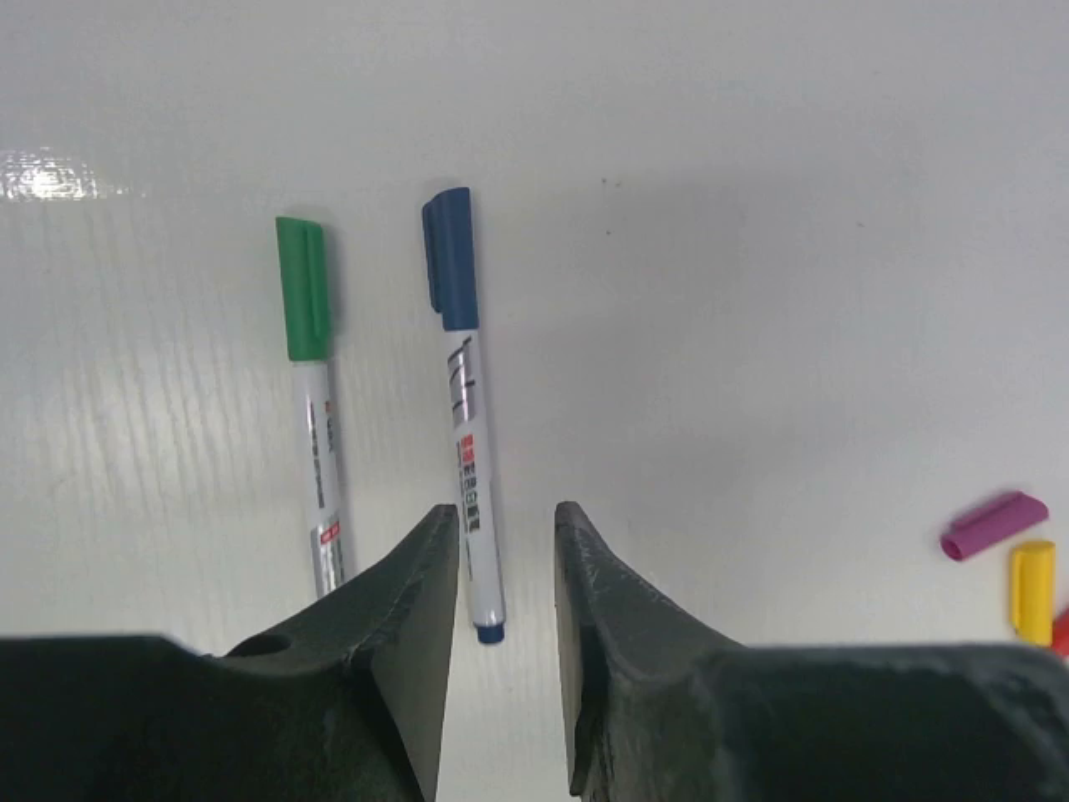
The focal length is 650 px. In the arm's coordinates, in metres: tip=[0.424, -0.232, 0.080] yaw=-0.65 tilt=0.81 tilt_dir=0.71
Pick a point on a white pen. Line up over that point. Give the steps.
White pen: pixel (446, 216)
Where the gripper would land: (475, 478)
Offset right in the picture ≈ -0.010 m
Offset up in the picture ≈ 0.079 m
Picture right, in the arm's axes = (cos(yaw), sin(yaw)) = (cos(-0.65), sin(-0.65)) = (0.796, -0.605)
Picture up, in the arm's axes = (-sin(yaw), cos(yaw)) = (0.605, 0.796)
Move = offset right × picture right + offset up × picture up = -0.010 × (0.796, -0.605) + 0.079 × (0.605, 0.796) = (0.040, 0.069) m
Target = tip + move = (0.424, -0.232) + (0.040, 0.069) = (0.464, -0.163) m
Distance to move = √(0.040² + 0.069²) = 0.080 m
Lined up before the move (within 0.02 m)? 0.080 ≥ 0.02, so no
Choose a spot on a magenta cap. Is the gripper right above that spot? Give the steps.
Magenta cap: pixel (1011, 510)
Where the gripper would land: (475, 478)
Offset right in the picture ≈ 0.209 m
Offset up in the picture ≈ -0.018 m
Picture right, in the arm's axes = (cos(yaw), sin(yaw)) = (cos(-0.65), sin(-0.65)) = (0.796, -0.605)
Picture up, in the arm's axes = (-sin(yaw), cos(yaw)) = (0.605, 0.796)
Move = offset right × picture right + offset up × picture up = 0.209 × (0.796, -0.605) + (-0.018) × (0.605, 0.796) = (0.155, -0.141) m
Target = tip + move = (0.424, -0.232) + (0.155, -0.141) = (0.579, -0.373) m
Distance to move = √(0.155² + (-0.141)²) = 0.210 m
Lined up (within 0.02 m)? 0.210 ≥ 0.02, so no
